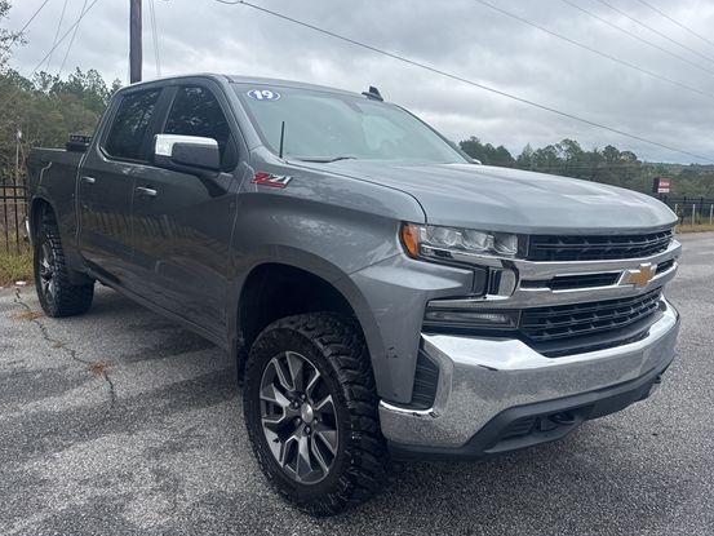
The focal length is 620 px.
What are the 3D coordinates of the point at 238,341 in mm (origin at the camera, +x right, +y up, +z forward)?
(-598, -370, 3115)

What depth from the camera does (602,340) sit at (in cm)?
256

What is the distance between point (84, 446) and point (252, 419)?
1.02m

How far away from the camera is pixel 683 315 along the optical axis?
6.99 meters

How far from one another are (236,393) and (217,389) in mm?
156

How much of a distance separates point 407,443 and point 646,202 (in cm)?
171

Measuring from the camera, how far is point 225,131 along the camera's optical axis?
10.9ft

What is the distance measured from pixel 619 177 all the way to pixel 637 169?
37.4ft

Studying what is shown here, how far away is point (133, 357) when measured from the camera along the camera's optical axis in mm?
4705

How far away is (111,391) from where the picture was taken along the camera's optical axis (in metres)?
4.00

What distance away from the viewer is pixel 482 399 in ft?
7.05

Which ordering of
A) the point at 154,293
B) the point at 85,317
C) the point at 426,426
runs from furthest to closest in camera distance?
the point at 85,317 → the point at 154,293 → the point at 426,426

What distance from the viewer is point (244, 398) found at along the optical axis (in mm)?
2948

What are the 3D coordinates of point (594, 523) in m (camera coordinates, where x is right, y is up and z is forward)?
(1.04, -1.12, 2.72)

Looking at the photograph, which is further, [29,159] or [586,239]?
[29,159]

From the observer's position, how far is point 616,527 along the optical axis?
270 centimetres

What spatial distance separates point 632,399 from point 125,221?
317cm

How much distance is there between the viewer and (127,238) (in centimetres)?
408

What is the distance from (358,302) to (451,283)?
0.37 metres

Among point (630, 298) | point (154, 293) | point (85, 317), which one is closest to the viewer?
point (630, 298)

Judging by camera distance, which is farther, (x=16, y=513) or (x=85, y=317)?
(x=85, y=317)

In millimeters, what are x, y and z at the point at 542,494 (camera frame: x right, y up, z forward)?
(882, -1073, 2957)
